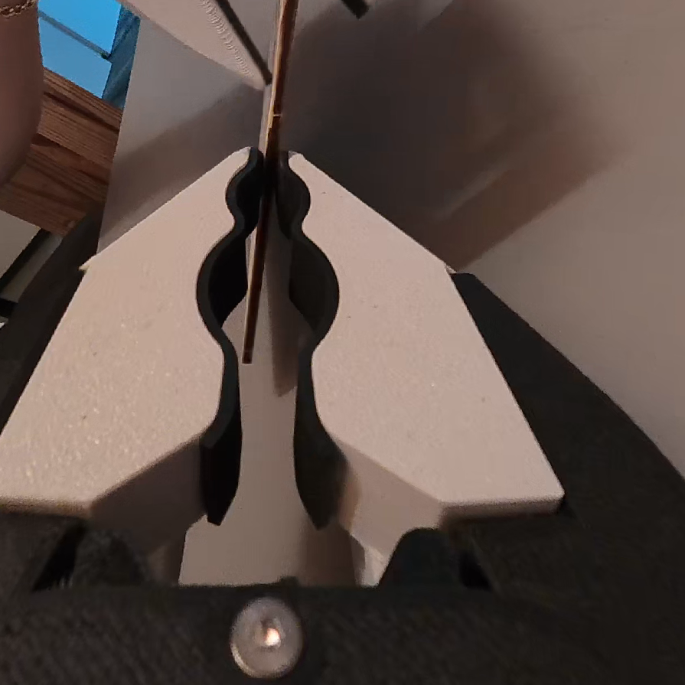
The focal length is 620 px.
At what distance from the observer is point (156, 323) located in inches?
3.29

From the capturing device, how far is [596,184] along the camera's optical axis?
138 millimetres

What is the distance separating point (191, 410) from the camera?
0.245 feet

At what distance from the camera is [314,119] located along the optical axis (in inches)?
9.12

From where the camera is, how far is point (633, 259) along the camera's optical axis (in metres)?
0.129

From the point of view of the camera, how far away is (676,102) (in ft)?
0.428

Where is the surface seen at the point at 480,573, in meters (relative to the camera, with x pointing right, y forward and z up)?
(0.012, 0.067, -0.020)

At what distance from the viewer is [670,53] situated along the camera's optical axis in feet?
0.440

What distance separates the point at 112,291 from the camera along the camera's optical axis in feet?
0.286

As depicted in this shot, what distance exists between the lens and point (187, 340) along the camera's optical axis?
0.082m

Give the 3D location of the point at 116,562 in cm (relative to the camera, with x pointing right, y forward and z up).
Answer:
(-2.2, 6.1, -2.0)
